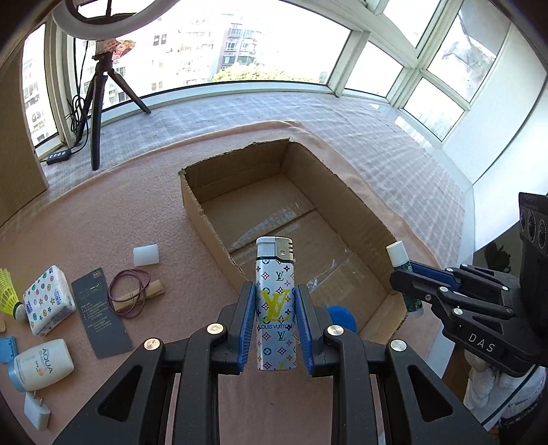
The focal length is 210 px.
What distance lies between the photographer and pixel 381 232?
0.775 feet

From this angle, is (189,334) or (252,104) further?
(252,104)

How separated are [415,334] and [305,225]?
9.19 inches

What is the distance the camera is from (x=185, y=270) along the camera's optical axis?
0.683 feet

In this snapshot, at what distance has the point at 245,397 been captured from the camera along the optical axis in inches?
6.08

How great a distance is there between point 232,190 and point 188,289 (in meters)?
0.143

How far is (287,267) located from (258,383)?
0.135 m

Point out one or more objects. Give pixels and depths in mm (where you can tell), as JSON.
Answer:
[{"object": "shuttlecock", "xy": [8, 294]}, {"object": "open cardboard box", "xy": [202, 205]}, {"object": "tissue pack", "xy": [47, 301]}, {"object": "dark card", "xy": [101, 312], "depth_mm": 153}, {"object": "sunscreen tube", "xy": [41, 364]}, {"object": "white cap", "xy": [146, 255], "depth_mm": 192}]

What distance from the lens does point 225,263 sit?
0.183m

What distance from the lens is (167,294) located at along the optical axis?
0.620 feet

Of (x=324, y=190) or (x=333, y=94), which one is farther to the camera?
(x=333, y=94)

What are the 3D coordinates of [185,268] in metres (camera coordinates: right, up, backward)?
(-0.096, -0.037, -0.209)

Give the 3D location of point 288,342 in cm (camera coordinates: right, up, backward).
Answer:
(0.7, -6.0, -10.6)

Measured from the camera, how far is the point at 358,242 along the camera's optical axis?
0.265m

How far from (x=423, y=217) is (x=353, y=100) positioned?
26.52 inches

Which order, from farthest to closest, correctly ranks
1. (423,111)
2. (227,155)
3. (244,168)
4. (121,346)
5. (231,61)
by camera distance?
(423,111), (231,61), (244,168), (227,155), (121,346)

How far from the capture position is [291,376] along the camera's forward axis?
0.579ft

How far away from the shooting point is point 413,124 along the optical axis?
986mm
